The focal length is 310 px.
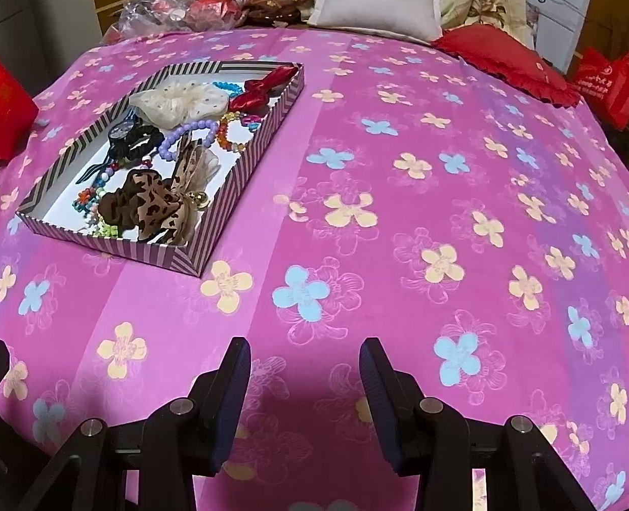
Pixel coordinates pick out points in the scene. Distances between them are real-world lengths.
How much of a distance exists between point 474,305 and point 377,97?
0.319 meters

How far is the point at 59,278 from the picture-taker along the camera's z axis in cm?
20.5

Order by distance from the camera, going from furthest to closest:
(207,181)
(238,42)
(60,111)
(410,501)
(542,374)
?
(238,42)
(60,111)
(207,181)
(542,374)
(410,501)

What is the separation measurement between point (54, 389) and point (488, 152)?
505 millimetres

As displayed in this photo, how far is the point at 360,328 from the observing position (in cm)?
19.9

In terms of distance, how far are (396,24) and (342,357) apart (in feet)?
3.112

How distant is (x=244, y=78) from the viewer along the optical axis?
1.296ft

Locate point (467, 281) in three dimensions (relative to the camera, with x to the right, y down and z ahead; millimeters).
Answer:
(121, 20, 224)

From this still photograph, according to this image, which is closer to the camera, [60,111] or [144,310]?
[144,310]

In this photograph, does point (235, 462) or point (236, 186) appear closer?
point (235, 462)

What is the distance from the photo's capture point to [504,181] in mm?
305

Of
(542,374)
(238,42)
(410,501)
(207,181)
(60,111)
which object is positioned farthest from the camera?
(238,42)

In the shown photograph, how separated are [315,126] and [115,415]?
0.337 meters

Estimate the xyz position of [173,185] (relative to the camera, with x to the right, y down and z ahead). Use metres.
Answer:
(-0.118, -0.060, 0.241)

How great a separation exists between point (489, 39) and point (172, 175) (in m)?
0.839

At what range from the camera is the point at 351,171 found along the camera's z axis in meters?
0.290

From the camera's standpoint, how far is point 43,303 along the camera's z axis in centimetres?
19.0

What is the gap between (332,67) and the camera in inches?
18.08

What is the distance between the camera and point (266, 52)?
50.2cm

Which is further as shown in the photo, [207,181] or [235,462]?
[207,181]

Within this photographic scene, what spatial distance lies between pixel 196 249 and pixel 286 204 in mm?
90

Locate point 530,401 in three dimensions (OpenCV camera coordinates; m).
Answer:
(0.157, 0.103, 0.167)

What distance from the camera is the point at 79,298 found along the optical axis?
0.197 metres
